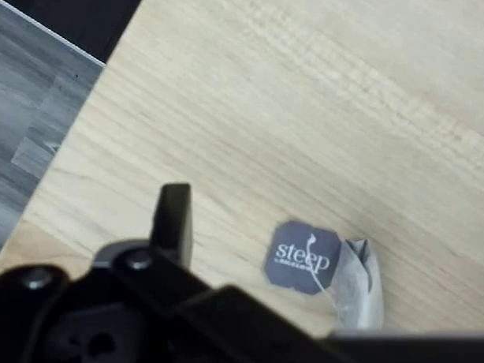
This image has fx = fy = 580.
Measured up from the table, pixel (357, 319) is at 1.7 centimetres.
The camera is 22.0 centimetres above the table.
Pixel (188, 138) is 0.0 centimetres above the table.
